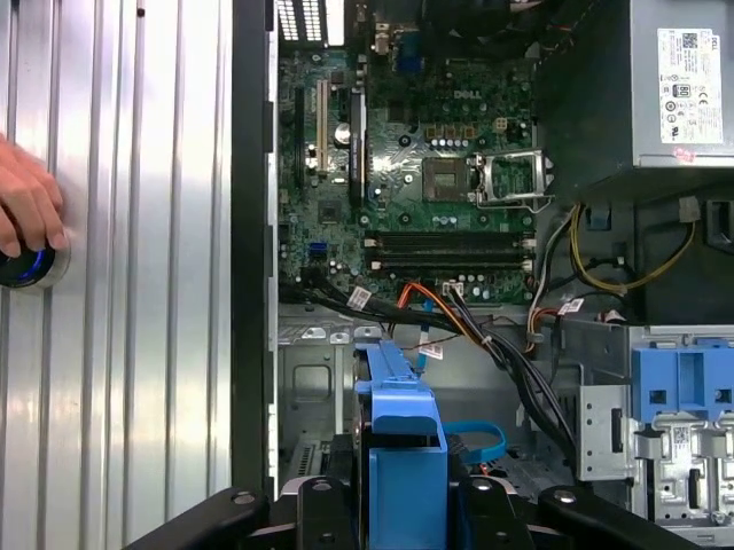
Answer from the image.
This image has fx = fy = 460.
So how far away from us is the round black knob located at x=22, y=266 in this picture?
It's about 400 millimeters away.

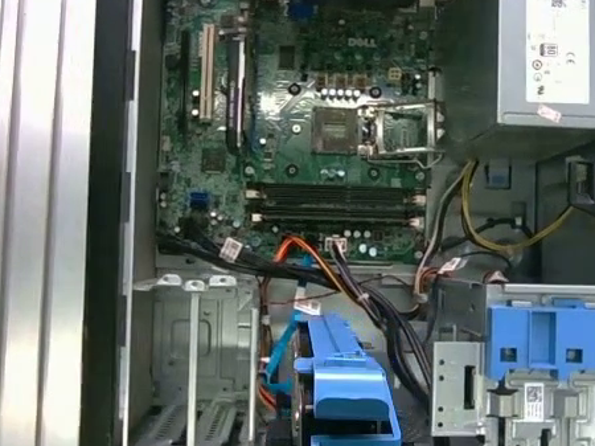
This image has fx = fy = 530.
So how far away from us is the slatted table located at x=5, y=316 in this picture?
It's about 488 millimeters away.

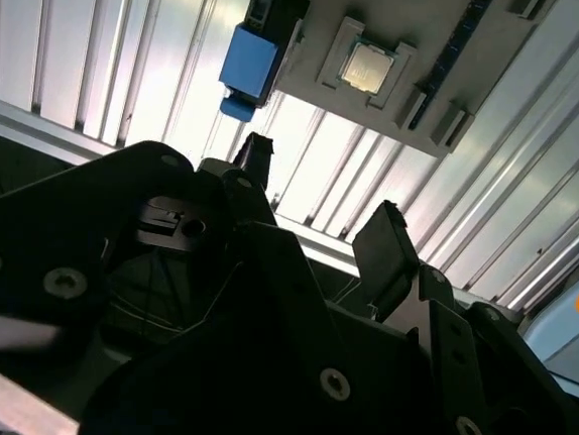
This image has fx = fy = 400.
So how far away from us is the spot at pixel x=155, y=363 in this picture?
It's about 62 millimeters away.

